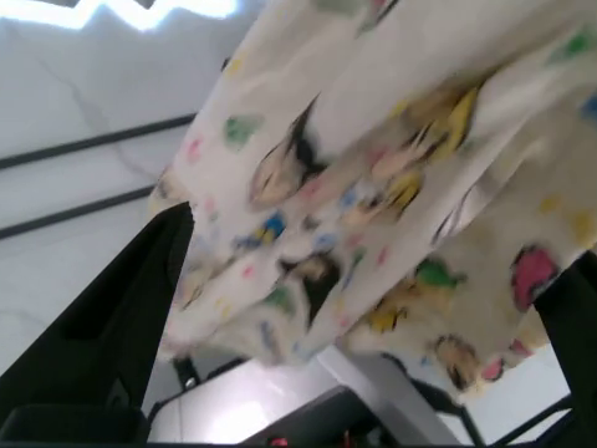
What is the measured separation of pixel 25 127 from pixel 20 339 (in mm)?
426

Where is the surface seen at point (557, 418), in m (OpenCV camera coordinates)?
(0.253, 0.190, 0.380)

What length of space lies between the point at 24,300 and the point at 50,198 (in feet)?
0.666

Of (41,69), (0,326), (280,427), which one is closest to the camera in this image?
(280,427)

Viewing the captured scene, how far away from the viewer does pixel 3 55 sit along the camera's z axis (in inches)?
34.39

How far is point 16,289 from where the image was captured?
0.750 m

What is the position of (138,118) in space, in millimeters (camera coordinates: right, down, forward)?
(-355, -234, 912)

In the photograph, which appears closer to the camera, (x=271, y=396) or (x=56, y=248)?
(x=271, y=396)

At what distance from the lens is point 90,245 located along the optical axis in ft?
2.639

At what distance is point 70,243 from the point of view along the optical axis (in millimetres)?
797

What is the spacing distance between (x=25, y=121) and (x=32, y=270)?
318 mm

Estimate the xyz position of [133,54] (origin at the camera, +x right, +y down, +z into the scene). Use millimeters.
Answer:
(-382, -396, 951)

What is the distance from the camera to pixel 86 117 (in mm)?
884

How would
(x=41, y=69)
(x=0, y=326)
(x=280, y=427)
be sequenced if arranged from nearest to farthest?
(x=280, y=427) → (x=0, y=326) → (x=41, y=69)

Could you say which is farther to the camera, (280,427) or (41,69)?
(41,69)

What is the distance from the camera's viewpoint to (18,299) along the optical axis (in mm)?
745

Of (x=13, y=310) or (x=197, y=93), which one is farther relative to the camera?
(x=197, y=93)

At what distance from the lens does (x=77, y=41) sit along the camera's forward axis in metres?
0.925

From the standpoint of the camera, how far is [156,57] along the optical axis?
3.160 feet

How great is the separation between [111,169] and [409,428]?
2.454ft

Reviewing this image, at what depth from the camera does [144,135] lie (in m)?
0.903

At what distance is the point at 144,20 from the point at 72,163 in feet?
1.284

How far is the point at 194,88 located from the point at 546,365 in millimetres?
1068
